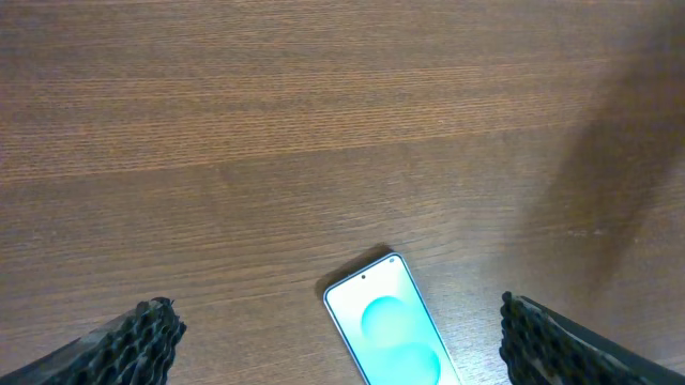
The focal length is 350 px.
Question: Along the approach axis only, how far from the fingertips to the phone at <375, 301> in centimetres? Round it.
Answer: 14 cm

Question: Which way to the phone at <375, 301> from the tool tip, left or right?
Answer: right

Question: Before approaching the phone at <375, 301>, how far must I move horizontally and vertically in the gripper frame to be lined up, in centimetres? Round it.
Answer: right by 3 cm, down by 12 cm

